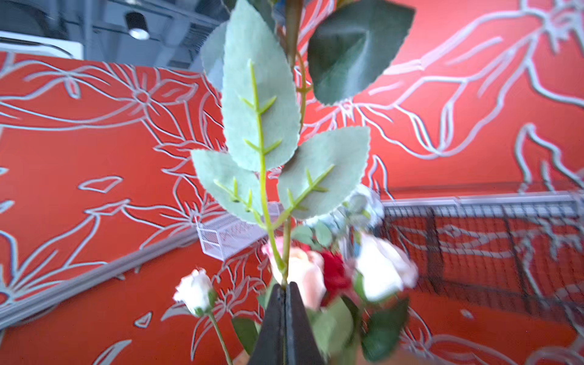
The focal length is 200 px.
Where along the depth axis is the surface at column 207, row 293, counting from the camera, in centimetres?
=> 31.1
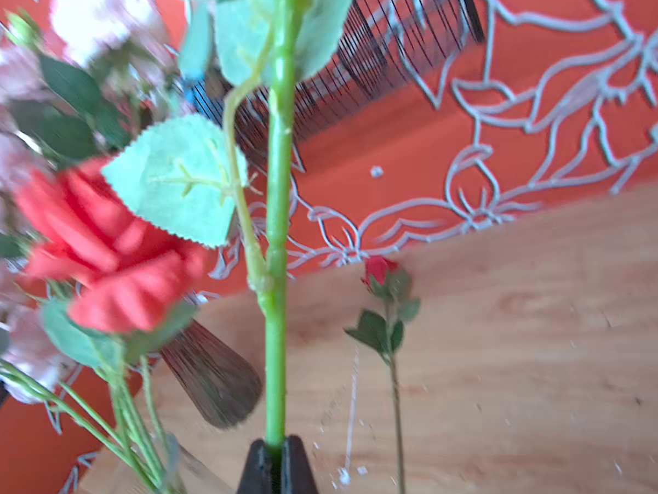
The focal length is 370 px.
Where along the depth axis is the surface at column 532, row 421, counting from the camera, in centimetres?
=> 36.6
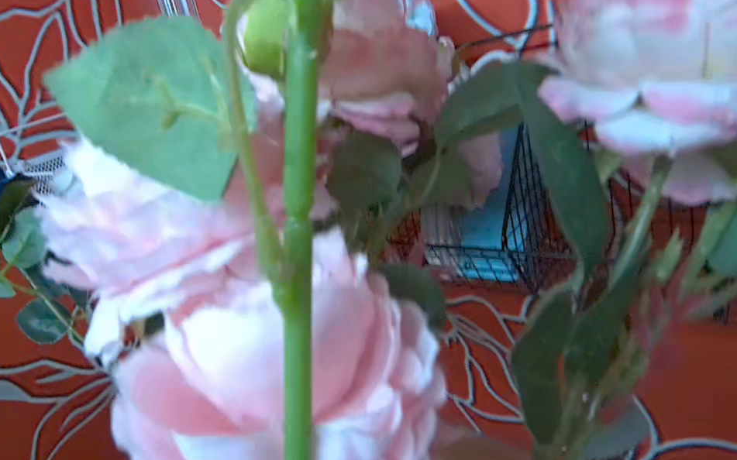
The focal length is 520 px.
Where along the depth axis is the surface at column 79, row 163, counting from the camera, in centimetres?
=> 10.4
